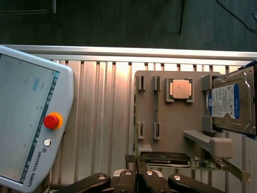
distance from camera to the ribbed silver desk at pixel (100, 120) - 38.4 cm
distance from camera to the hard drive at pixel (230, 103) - 27.6 cm
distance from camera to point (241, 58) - 39.0 cm
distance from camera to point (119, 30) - 125.5 cm
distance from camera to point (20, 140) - 35.4 cm
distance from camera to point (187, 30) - 125.8 cm
